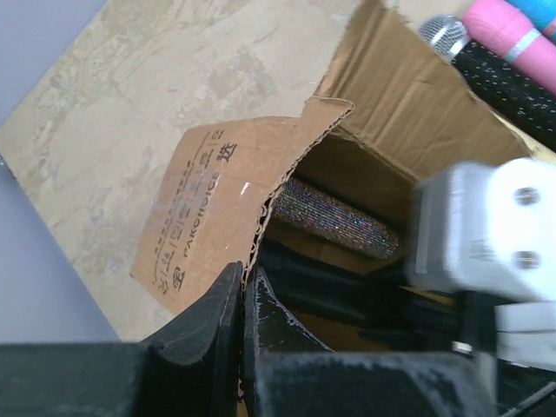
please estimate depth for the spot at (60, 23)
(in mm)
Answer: Maybe 529 millimeters.
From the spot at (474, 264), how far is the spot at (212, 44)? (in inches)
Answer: Best guess: 18.8 inches.
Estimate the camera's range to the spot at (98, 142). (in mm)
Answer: That's 535 millimeters.
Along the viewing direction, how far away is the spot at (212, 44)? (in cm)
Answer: 49.8 centimeters.
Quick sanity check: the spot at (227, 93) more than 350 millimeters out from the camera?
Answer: yes
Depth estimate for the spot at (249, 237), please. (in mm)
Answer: Around 137 millimeters.
